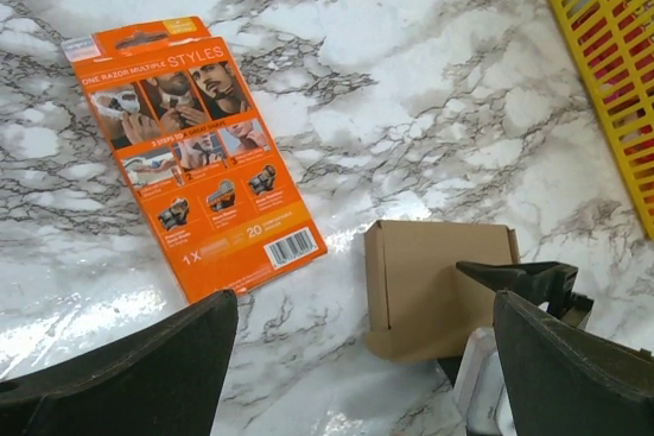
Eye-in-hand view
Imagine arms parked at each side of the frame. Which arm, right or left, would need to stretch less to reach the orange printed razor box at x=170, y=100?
Left.
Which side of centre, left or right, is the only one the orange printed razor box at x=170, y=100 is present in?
Left.
